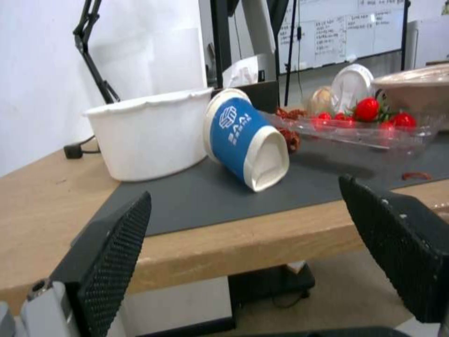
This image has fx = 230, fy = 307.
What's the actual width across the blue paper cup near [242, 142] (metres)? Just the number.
0.077
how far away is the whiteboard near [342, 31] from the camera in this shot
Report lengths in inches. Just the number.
97.0
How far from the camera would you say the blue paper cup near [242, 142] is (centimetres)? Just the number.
26.3
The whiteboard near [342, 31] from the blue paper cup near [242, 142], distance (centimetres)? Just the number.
277.9
